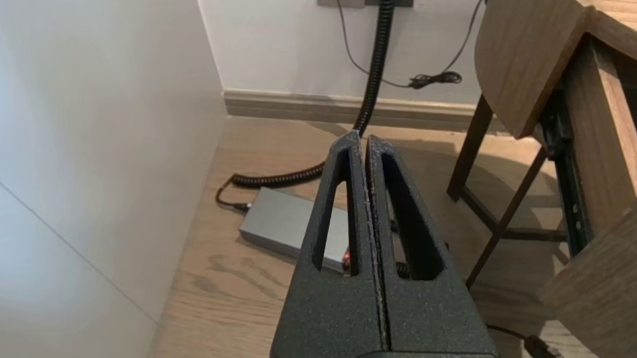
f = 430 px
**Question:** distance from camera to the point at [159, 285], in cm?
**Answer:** Its depth is about 77.4 centimetres.

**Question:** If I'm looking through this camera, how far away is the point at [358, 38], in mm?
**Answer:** It's 819 millimetres away.

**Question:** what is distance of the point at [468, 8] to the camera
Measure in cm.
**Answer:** Roughly 73.8 centimetres.

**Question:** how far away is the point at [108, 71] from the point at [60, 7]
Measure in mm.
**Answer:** I get 106 millimetres.

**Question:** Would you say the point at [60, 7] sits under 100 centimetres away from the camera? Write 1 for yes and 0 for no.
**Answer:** 1

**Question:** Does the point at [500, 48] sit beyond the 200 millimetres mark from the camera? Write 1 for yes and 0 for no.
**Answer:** 1

